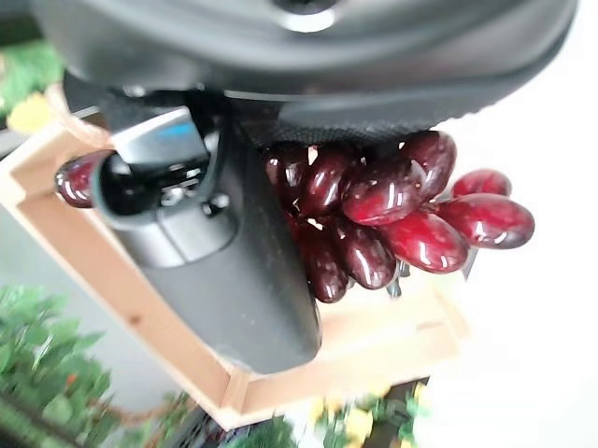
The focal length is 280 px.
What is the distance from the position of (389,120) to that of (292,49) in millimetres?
29

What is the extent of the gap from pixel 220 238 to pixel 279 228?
2.0 cm

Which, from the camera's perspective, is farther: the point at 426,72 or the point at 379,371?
the point at 379,371

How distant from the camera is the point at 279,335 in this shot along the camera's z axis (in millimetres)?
83

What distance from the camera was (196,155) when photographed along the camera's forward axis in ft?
0.18

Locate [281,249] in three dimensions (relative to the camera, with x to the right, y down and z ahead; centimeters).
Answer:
(-0.3, 0.4, 7.3)

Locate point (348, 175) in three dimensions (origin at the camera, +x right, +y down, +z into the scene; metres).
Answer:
(0.018, -0.020, 0.098)

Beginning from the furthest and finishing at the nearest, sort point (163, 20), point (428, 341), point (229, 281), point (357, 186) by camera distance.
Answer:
point (428, 341)
point (357, 186)
point (229, 281)
point (163, 20)

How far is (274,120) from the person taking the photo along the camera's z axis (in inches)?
2.53

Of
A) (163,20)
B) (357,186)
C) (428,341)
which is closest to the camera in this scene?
(163,20)

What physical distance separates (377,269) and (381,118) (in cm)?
5.4

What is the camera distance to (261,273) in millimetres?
66

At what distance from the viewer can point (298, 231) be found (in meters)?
0.11

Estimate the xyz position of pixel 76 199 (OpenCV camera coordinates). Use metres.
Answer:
(-0.076, -0.012, 0.099)

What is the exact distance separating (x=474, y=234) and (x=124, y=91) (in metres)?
0.11

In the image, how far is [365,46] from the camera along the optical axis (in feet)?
0.14

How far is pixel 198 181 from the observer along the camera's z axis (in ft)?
0.18

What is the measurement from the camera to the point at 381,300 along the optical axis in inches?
15.64

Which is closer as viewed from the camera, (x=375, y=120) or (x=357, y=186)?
(x=375, y=120)

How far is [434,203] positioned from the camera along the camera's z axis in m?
0.11

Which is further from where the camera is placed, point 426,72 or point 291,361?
point 291,361

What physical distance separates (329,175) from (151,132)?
0.199 ft

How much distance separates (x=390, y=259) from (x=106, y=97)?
0.298 feet
